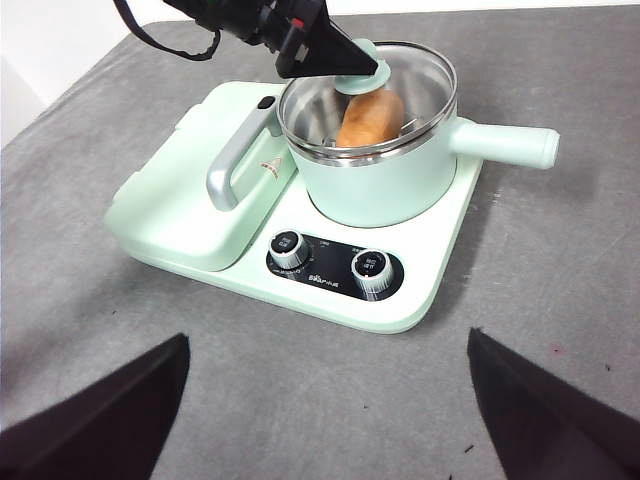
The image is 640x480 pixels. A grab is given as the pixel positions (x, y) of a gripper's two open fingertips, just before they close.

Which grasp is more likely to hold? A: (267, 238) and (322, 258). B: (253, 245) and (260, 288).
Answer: A

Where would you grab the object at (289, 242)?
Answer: [[272, 271], [310, 236]]

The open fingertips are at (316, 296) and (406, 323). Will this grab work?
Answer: No

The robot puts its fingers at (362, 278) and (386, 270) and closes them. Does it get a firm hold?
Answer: No

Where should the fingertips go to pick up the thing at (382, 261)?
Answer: [[343, 283], [405, 265]]

